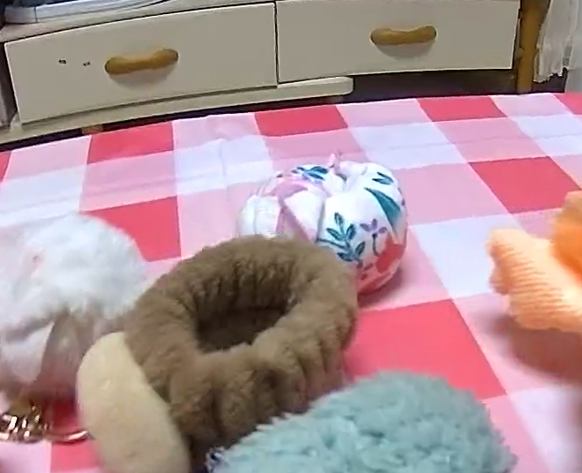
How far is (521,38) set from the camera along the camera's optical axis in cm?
129.7

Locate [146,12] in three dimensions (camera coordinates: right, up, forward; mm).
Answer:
(-264, 410, 1134)

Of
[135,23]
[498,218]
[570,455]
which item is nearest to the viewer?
[570,455]

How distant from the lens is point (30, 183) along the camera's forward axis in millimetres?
344

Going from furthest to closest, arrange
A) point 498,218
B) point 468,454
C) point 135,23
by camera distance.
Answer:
1. point 135,23
2. point 498,218
3. point 468,454

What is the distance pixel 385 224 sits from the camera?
0.235 m

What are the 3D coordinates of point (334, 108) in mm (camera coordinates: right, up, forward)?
(26, 79, 401)

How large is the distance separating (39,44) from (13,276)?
1.058 meters

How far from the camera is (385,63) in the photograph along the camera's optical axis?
1.268 meters

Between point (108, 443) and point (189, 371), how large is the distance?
0.093ft

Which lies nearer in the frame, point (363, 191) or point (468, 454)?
point (468, 454)

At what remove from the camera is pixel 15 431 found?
0.645 ft

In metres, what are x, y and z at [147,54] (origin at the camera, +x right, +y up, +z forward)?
(-0.265, 0.339, 1.168)

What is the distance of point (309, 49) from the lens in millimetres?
1226

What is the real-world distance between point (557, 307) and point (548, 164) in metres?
0.170

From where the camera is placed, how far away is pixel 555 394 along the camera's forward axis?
0.680 feet

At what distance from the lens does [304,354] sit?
164 mm

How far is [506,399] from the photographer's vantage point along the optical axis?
206 millimetres

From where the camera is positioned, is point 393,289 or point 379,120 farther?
point 379,120

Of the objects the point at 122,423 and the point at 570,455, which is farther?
the point at 570,455

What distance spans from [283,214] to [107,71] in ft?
3.422

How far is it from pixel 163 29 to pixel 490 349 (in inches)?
41.83

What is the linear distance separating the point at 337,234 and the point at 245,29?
1034mm
